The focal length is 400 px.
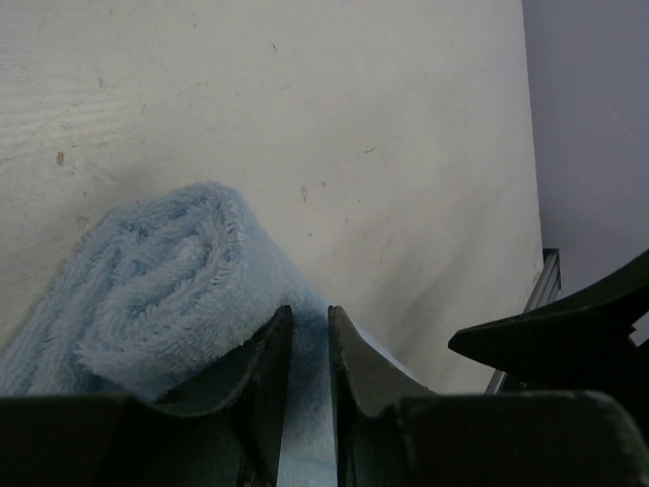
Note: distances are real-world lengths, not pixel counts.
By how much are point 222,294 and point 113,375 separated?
3.5 cm

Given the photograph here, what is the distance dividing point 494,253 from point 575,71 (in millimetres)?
306

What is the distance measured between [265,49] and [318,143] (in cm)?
4.9

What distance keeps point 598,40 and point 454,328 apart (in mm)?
436

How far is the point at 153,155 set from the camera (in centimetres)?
13.2

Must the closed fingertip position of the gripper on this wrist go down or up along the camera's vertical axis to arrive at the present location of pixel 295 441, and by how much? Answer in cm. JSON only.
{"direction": "down", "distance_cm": 4.3}

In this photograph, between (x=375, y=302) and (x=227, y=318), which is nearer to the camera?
(x=227, y=318)

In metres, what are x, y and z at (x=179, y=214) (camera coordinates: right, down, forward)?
(-0.046, -0.010, 0.120)

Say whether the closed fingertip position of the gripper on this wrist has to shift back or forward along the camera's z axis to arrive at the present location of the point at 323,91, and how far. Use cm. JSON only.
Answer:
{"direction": "forward", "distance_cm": 5.1}

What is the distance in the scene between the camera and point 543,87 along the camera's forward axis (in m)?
0.549

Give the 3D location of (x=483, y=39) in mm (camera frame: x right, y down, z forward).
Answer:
(147, -200, 378)

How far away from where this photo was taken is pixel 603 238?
594 mm

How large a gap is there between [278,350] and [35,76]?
0.327 ft

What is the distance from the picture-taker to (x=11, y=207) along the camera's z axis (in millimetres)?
103

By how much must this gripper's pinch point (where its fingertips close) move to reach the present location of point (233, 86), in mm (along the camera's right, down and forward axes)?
(-31, -88, 9)

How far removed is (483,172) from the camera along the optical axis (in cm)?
38.1

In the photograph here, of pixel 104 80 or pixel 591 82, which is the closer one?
pixel 104 80

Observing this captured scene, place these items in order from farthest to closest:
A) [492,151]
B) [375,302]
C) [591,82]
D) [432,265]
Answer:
[591,82]
[492,151]
[432,265]
[375,302]

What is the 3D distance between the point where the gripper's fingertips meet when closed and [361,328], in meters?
0.083

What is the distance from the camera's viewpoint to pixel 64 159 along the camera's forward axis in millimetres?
112

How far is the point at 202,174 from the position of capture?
0.147 metres

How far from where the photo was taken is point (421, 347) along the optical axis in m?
0.286

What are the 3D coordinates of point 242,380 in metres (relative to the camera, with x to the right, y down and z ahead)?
(-0.018, 0.027, 0.080)

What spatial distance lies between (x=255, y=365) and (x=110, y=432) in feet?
0.194

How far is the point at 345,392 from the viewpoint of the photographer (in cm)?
7.6

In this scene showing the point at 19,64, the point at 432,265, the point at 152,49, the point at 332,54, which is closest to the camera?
the point at 19,64

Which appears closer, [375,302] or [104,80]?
[104,80]
